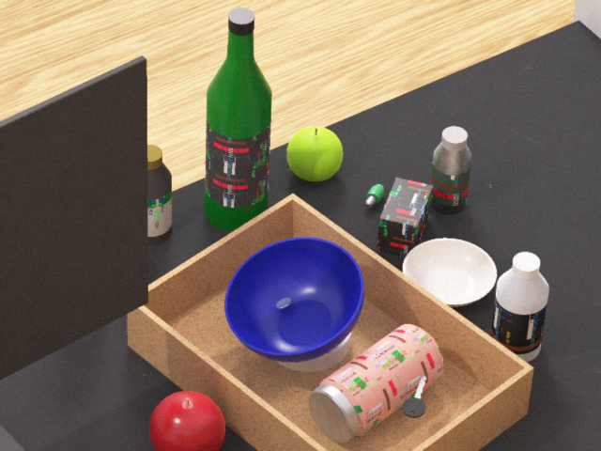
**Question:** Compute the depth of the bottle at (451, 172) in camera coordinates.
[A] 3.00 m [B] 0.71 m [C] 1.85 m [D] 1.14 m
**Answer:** A

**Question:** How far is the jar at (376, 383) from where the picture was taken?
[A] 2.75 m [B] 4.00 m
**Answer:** A

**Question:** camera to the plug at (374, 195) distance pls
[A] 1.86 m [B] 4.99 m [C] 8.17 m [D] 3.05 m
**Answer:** D

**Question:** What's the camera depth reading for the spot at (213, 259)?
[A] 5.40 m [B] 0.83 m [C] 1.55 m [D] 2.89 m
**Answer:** D

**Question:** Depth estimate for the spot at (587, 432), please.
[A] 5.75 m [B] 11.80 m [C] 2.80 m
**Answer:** C

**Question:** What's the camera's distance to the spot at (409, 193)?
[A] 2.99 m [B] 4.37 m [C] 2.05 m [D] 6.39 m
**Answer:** A

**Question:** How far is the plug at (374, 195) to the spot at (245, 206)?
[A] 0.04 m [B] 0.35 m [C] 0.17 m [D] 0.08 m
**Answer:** C

